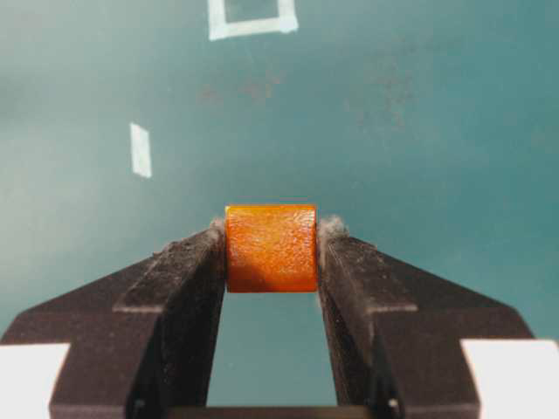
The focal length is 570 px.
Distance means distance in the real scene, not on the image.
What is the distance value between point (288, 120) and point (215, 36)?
91 mm

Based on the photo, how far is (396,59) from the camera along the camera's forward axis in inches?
15.94

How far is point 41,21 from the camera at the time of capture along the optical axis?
0.43 meters

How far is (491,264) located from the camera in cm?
34.8

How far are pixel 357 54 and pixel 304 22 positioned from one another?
0.05 meters

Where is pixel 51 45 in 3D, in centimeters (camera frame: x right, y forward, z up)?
(-16.9, 42.5, 12.9)

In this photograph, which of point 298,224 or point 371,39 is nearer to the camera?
point 298,224

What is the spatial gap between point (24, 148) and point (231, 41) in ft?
0.54

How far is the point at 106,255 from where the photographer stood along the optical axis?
36.3cm

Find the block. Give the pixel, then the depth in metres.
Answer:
(272, 249), 0.158 metres

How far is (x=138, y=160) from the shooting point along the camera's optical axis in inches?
15.21

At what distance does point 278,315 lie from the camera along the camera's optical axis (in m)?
0.35

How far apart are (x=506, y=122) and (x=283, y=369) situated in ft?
0.72

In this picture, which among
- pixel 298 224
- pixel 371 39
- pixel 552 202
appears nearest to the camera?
pixel 298 224

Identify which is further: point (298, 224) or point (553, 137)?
point (553, 137)

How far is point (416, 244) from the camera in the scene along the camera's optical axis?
354 millimetres

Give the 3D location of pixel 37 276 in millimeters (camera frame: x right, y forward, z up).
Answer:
(-151, 360, -37)

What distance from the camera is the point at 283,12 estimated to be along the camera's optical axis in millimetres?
425
